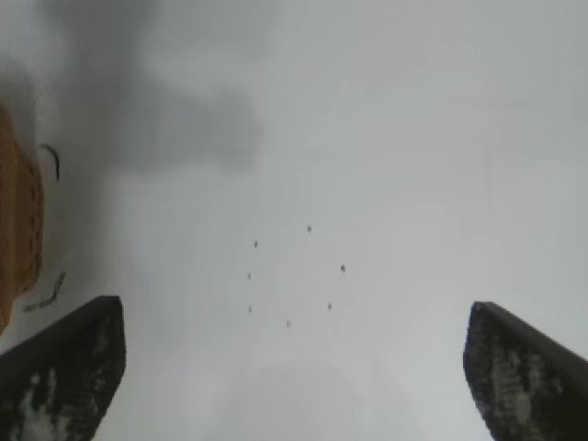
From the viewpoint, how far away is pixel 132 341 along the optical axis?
345mm

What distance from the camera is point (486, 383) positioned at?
0.366 ft

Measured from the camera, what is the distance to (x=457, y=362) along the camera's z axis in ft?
1.16

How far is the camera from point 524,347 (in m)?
0.10

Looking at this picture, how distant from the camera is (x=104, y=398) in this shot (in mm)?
111

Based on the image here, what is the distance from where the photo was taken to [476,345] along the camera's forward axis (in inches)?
4.60

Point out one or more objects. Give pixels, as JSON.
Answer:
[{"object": "bare table", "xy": [386, 138]}]

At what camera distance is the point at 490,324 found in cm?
10.9

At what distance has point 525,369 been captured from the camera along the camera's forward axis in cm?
9.5
